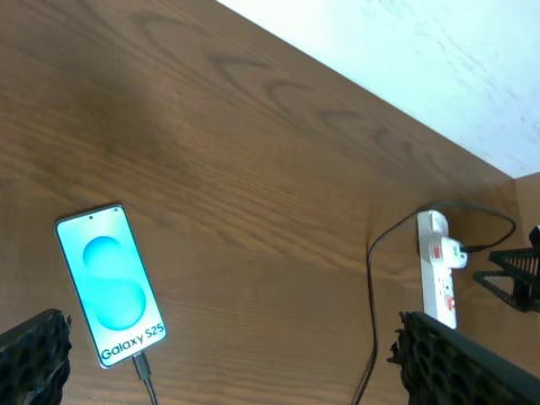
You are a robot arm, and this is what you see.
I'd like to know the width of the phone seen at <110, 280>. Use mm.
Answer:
Close to 66 millimeters.
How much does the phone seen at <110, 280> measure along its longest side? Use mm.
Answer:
I make the phone seen at <110, 280> about 147 millimeters.
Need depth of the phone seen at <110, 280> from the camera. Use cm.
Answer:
35.7 centimeters, roughly.
